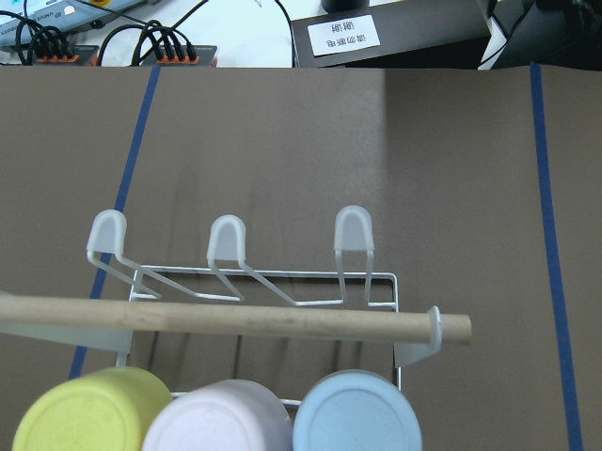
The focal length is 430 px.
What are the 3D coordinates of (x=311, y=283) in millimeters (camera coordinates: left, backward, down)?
(-8, -382, 52)

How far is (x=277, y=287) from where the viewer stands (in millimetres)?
379

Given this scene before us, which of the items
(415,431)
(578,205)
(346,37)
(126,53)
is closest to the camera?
(415,431)

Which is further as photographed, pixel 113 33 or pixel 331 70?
pixel 113 33

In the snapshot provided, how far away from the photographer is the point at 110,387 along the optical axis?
0.691 ft

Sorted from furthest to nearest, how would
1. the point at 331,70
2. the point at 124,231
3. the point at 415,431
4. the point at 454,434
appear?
the point at 331,70, the point at 454,434, the point at 124,231, the point at 415,431

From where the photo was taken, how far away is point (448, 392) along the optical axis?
1.120 ft

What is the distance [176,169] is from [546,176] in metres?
0.354

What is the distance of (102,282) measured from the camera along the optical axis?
0.398 m

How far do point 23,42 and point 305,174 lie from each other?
498 millimetres

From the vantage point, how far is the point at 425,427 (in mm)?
333

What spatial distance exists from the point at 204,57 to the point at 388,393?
0.520 meters

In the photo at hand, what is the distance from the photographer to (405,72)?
17.94 inches

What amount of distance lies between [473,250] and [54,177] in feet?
1.358

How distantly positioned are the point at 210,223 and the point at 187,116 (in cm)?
12.7

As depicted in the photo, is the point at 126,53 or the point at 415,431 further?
the point at 126,53

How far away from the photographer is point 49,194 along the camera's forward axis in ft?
1.431

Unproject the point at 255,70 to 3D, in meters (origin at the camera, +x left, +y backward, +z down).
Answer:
(0.051, -0.472, -0.167)

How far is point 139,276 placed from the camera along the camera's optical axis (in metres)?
0.395

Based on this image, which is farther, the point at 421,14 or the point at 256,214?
the point at 421,14

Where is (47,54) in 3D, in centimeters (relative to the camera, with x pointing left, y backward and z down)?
(35.0, -59.6, -23.5)

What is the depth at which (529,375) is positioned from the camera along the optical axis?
0.341 m

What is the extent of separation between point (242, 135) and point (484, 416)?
0.331 meters
